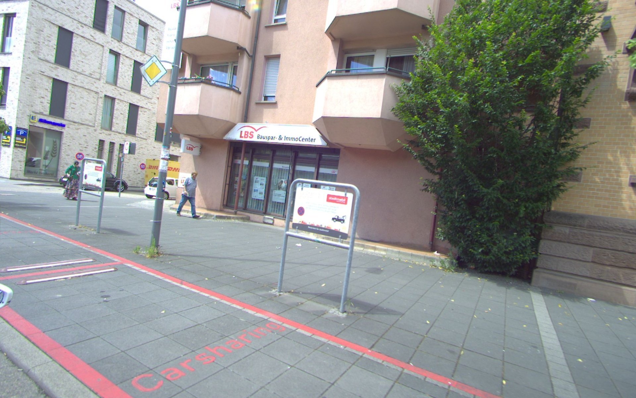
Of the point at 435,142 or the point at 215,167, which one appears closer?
the point at 435,142

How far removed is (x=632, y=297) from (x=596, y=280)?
1.86ft

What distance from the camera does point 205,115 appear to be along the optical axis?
1184 cm

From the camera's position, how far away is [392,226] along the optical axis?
394 inches

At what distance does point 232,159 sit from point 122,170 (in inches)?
741

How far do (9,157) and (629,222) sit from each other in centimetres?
3012

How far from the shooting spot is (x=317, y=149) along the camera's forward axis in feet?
37.2

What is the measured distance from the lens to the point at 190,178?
11.7 m

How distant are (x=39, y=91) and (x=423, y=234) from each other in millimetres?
26163

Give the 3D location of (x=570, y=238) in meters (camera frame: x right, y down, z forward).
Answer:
(5.21, 0.62, 6.79)

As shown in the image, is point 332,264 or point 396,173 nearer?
point 332,264

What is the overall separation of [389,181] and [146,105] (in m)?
26.1

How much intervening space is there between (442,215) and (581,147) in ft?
11.5

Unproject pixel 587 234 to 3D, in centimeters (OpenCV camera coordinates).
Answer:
(545, 52, 664)

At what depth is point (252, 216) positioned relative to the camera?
1276 cm

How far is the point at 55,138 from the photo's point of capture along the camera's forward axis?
23.0 m

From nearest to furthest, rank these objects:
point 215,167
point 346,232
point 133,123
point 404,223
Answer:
point 346,232 → point 404,223 → point 215,167 → point 133,123

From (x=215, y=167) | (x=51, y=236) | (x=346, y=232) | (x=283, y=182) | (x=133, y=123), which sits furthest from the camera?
(x=133, y=123)

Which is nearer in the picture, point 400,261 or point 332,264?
point 332,264

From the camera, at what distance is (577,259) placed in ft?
22.0

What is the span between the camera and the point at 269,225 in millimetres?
12190

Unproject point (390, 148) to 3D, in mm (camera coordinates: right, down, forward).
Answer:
(2068, -1668, 9482)

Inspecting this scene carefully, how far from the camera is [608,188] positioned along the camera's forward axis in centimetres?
656
